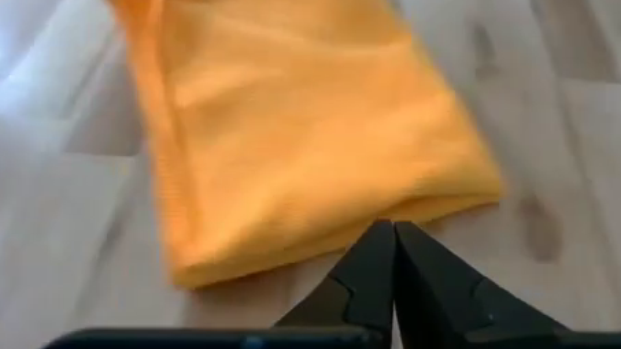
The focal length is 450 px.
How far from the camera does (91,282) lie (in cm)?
19.5

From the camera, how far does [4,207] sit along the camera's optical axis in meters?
0.22

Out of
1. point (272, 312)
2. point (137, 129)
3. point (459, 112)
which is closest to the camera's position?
point (272, 312)

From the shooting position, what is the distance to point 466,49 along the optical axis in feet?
0.85

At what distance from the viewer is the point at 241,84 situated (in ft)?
0.79

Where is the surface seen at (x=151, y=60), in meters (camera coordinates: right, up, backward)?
(-0.086, 0.063, -0.253)

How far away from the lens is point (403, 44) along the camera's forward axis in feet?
0.81

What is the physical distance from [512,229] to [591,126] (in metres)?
0.08

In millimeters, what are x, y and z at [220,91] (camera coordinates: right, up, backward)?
(-46, 44, -238)

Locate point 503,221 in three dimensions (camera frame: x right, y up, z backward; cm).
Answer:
(8.9, -2.1, -19.5)

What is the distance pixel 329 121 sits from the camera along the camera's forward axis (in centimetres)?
22.1

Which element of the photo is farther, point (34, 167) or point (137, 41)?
point (137, 41)

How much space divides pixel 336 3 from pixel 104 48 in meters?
0.14

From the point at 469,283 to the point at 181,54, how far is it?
230mm

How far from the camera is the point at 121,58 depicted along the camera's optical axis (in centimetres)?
27.3

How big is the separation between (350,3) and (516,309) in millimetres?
241

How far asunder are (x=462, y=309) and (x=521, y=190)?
16.2 centimetres

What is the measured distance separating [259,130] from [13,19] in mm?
194

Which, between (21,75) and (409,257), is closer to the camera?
(409,257)

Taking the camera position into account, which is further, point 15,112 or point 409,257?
point 15,112

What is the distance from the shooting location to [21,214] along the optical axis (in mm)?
217

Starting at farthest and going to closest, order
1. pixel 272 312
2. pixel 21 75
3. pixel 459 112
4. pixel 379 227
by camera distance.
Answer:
pixel 21 75 > pixel 459 112 > pixel 272 312 > pixel 379 227

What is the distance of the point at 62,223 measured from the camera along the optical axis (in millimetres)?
212
